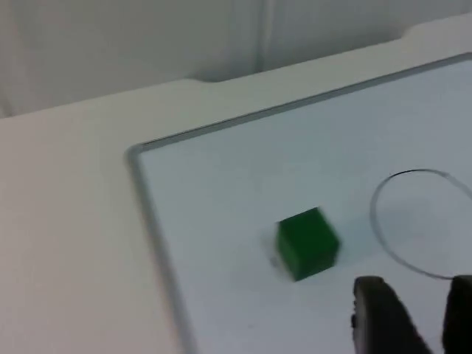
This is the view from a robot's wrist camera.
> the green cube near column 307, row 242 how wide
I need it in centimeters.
about 6.4 cm
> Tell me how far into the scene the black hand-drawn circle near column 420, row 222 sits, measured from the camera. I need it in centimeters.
about 53.0 cm
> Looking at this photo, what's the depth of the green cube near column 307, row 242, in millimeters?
about 455 mm
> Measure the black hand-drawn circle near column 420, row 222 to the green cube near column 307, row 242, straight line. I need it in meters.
about 0.161 m
